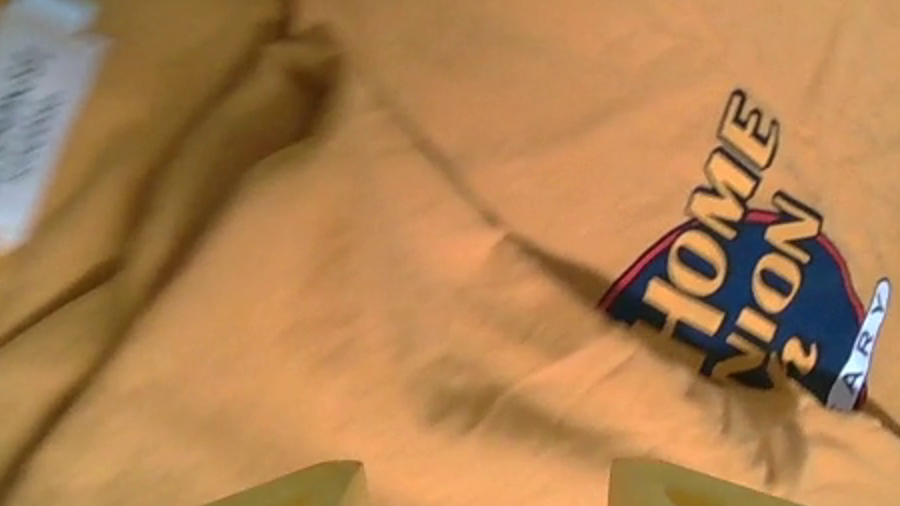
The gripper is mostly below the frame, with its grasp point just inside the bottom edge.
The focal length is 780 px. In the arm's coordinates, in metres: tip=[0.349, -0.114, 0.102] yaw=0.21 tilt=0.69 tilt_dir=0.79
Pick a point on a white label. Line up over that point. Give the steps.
White label: at (7, 113)
Where the gripper would land: (254, 344)
Error right in the picture ≈ -0.043 m
Error up in the picture ≈ 0.048 m
Picture right, in the arm's axes = (cos(yaw), sin(yaw)) = (cos(0.21), sin(0.21)) = (0.978, 0.208)
Picture up, in the arm's axes = (-sin(yaw), cos(yaw)) = (-0.208, 0.978)
Move = error right · picture right + error up · picture up = -0.043 · (0.978, 0.208) + 0.048 · (-0.208, 0.978) = (-0.052, 0.038) m
Target = tip + move = (0.349, -0.114) + (-0.052, 0.038) = (0.297, -0.076) m
Distance to move = √((-0.052)² + 0.038²) = 0.064 m
Lined up before moving (within 0.02 m)? 0.064 ≥ 0.02, so no
